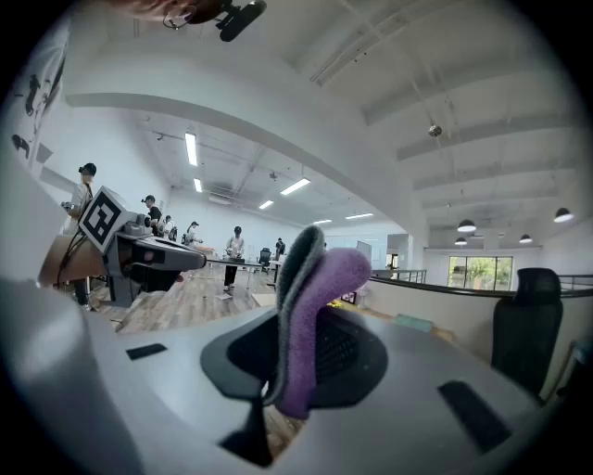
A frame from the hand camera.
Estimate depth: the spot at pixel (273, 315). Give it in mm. 79 mm
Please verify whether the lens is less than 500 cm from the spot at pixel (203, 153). yes
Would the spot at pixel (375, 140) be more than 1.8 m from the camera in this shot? yes
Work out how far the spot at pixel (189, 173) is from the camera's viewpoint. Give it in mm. 3797 mm
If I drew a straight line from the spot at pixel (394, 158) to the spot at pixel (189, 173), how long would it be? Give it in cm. 602.5 cm
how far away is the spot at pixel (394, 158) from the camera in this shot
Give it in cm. 267.0 cm
